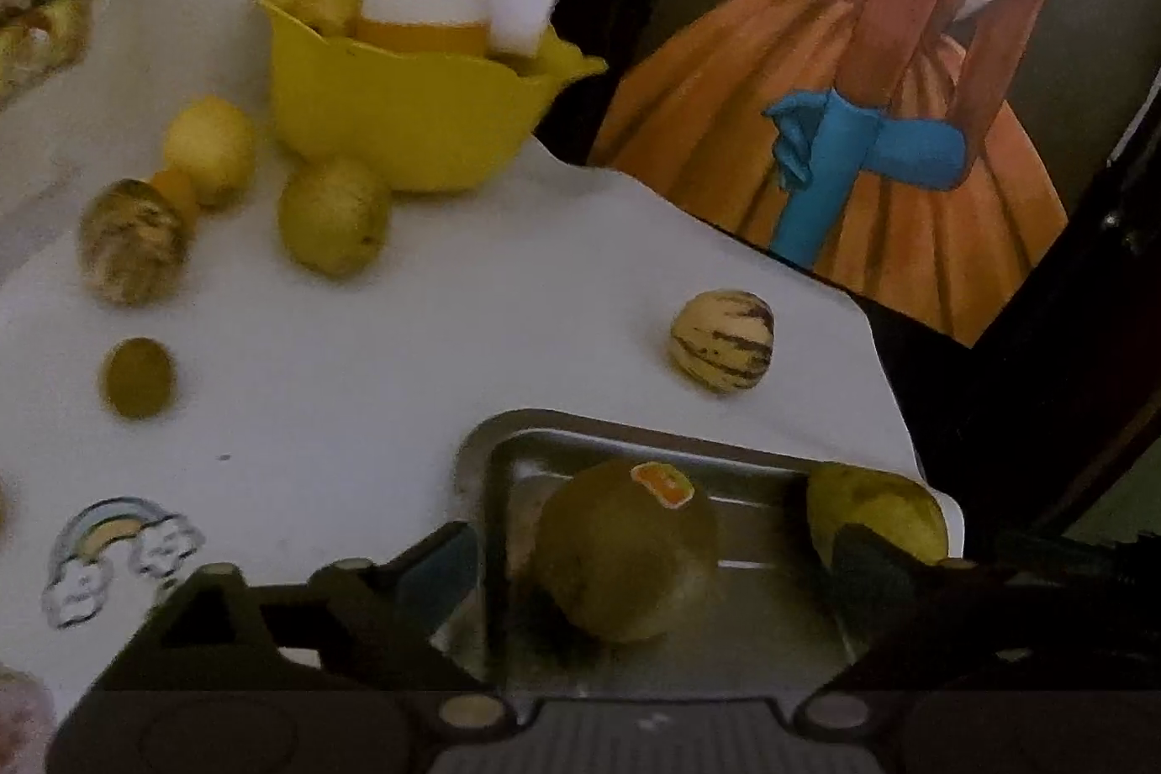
Euclidean the yellow bowl seen at (431,120)–the metal tray seen at (773,636)	28.2 cm
the striped melon-like fruit seen at (721,337) est. width	5.1 cm
more distant: the striped melon-like fruit seen at (721,337) or the metal tray	the striped melon-like fruit
